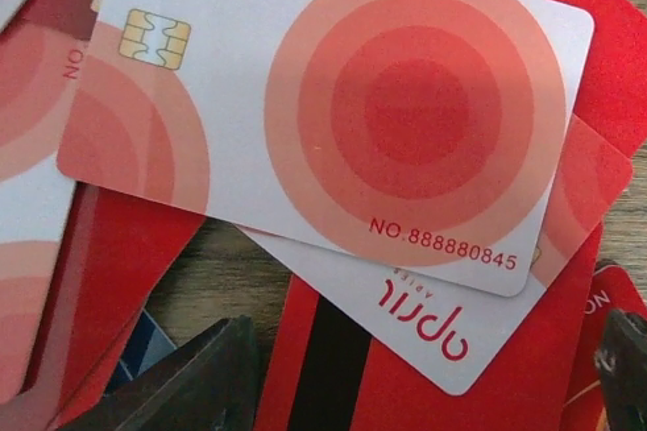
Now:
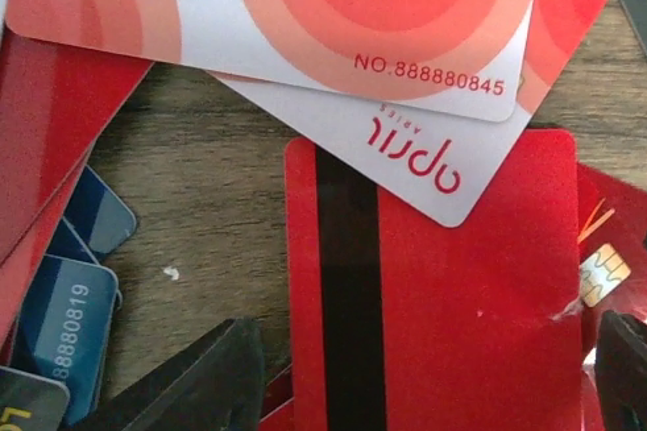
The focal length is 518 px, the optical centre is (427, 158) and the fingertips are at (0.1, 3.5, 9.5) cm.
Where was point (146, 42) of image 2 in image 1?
[177, 191]
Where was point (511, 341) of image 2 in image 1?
out of view
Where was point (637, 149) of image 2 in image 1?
out of view
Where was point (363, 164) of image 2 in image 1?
[371, 323]
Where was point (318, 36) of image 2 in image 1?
[337, 198]
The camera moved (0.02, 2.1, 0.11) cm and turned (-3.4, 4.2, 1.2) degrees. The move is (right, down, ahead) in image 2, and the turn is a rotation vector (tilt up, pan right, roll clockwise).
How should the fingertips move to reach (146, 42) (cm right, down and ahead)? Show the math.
Same point in image 1: (177, 191)
Lens distortion: small
Corrected for the turn = (177, 191) rotated by (3.4, -4.2, -1.2) degrees = (130, 167)
Parallax in y = 167 − 42 = 125 px
Pixels from centre = 167 − 158 = 9 px
Depth = (focal length × move down − pixels from centre × move ahead) / parallax = (518 × 2.1 − 9 × 0.11) / 125 = (1087.8 − 0.99) / 125 = 1086.81 / 125 = 8.7 cm
Right of the camera = (x − centre x) × depth / focal length = (146 − 427) × 8.7 / 518 = -4.7 cm
Down from the camera = (y − centre y) × depth / focal length = (42 − 158) × 8.7 / 518 = -1.9 cm
From the fingertips = (right, down, depth) − fingertips = (-4.7, -1.9, 8.7) − (0.1, 3.5, 9.5) = (-4.8, -5.4, -0.8) cm
Would closing now pinch that exact spot? no
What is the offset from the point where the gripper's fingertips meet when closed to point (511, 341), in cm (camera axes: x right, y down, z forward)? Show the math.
Same point in image 1: out of view, so can't triangulate
Estimated depth ≈ 9.9 cm
Right of the camera = (x − centre x) × depth / focal length = (511 − 427) × 9.9 / 518 = 1.6 cm
Down from the camera = (y − centre y) × depth / focal length = (341 − 158) × 9.9 / 518 = 3.5 cm
From the fingertips = (right, down, depth) − fingertips = (1.6, 3.5, 9.9) − (0.1, 3.5, 9.5) = (1.5, 0.0, 0.4) cm
Would closing now pinch that exact spot? yes
